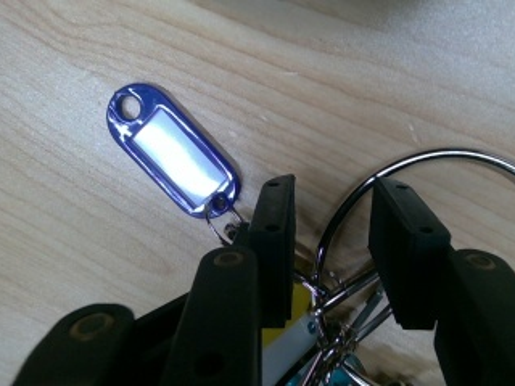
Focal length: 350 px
Tell me if the blue tag would slide into a 0.89 centimeters opening without touching the sides.
Answer: no
Sanity check: how long is the blue tag really (cm)?
Answer: 5 centimeters
